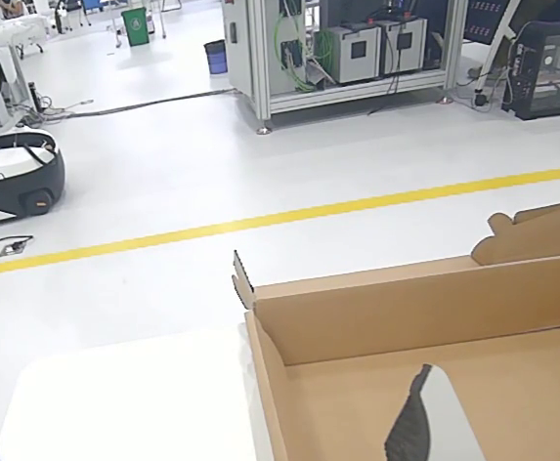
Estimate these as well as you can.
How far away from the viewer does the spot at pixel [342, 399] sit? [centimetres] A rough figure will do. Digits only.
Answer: 38
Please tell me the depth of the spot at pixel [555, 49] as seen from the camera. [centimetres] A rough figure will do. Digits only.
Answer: 291
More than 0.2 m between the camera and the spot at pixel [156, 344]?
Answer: Yes
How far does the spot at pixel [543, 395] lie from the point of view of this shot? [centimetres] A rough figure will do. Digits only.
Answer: 38
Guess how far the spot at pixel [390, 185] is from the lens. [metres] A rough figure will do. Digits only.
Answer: 2.37
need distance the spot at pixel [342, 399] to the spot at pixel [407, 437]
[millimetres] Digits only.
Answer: 289
